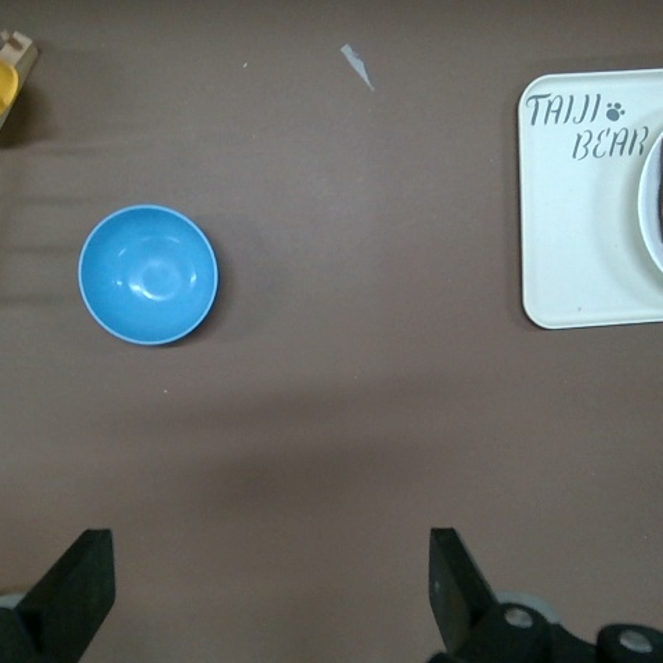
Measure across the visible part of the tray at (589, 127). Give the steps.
Physical size ≈ 26.8 cm
Edge pixels: (630, 70), (636, 323)
Size in pixels = √((636 - 630)² + (323 - 70)²) = 253 px
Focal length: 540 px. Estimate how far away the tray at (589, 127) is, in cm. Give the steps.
Distance = focal length · physical size / size in pixels = 540 · 26.8 / 253 = 57.2 cm
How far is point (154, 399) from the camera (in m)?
0.58
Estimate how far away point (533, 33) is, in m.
0.55
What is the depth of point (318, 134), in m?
0.56
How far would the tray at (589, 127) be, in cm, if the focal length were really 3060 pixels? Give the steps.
Distance = focal length · physical size / size in pixels = 3060 · 26.8 / 253 = 324.1 cm
